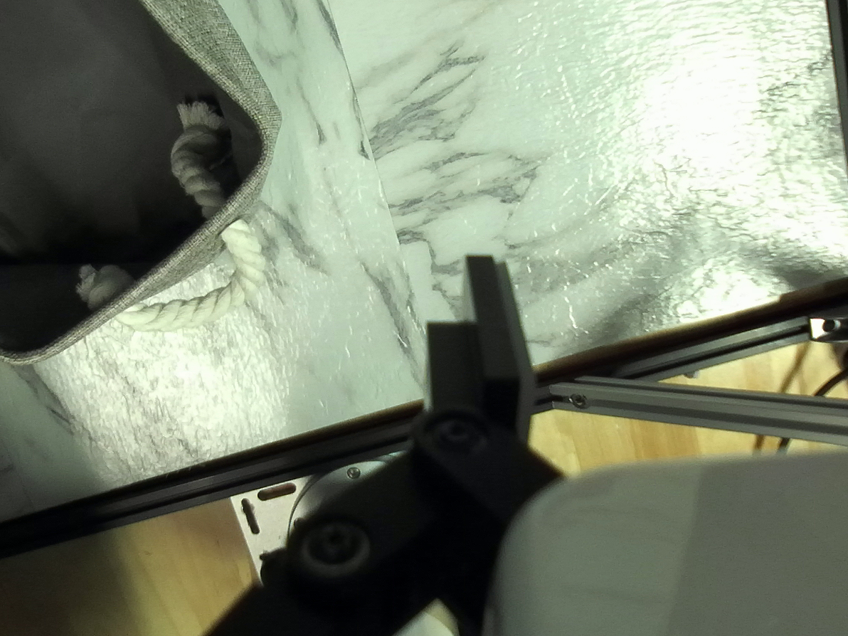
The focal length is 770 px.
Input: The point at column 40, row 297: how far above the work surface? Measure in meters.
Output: 0.070
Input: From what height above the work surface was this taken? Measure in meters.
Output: 0.512
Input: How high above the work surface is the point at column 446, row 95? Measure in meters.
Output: 0.000
